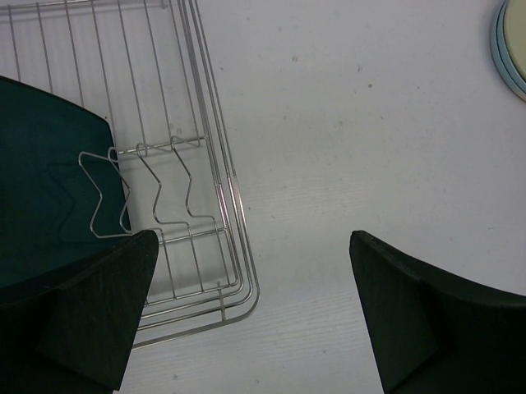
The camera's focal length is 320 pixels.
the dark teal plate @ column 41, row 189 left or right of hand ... left
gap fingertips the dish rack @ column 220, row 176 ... 25 centimetres
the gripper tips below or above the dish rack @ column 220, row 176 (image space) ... below
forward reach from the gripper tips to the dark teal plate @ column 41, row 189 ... 10 centimetres
